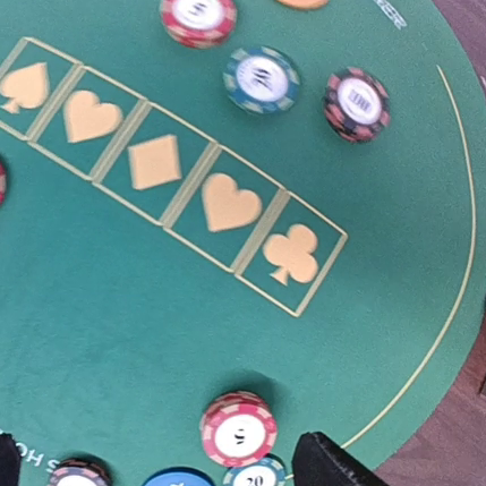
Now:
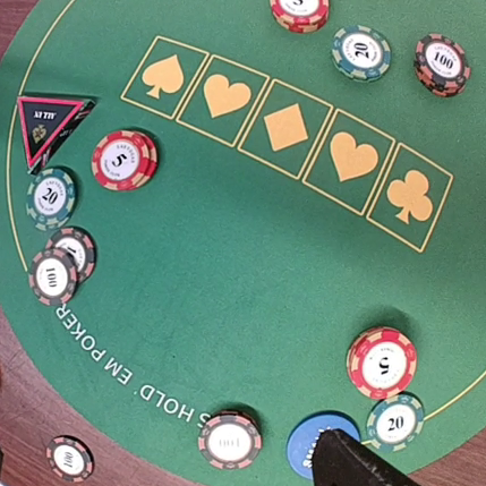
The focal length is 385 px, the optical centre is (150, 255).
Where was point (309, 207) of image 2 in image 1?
[170, 259]
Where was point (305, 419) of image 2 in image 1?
[157, 474]
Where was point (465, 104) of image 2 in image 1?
[375, 154]
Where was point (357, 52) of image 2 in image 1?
[255, 80]
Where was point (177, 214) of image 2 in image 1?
[22, 254]
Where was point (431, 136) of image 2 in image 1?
[328, 187]
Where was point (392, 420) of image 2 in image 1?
[251, 479]
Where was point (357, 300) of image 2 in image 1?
[216, 363]
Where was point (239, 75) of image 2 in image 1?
[111, 94]
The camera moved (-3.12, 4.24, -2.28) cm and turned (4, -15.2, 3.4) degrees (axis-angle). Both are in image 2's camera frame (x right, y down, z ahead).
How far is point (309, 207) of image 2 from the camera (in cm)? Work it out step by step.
In image 1: (170, 259)
Lens distortion: too large to triangulate
Depth ≈ 21.6 cm
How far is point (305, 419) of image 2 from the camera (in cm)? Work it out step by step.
In image 1: (157, 474)
Lens distortion: too large to triangulate
Depth ≈ 21.3 cm
